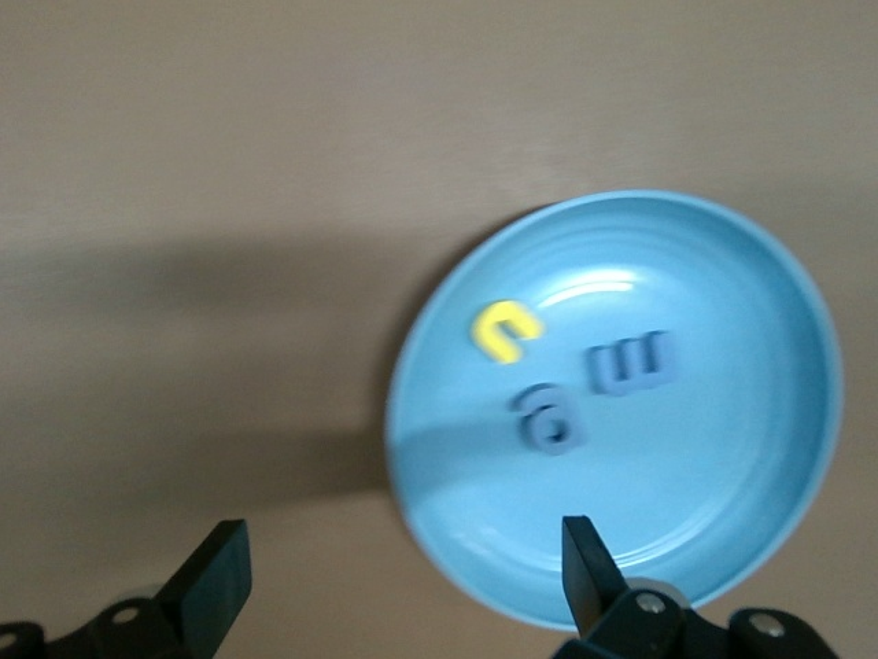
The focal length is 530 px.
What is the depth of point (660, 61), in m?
0.223
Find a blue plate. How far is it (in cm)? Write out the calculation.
Location: (741, 548)
Edges: (386, 448), (839, 364)
Size in the image = sqrt((839 - 386)**2 + (448 - 364)**2) = 461 px
True size ~ 19.8 cm
Distance from the camera = focal length * true size / size in the image = 530 * 19.8 / 461 = 22.8 cm
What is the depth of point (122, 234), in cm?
21.5
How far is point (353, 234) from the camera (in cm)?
22.4
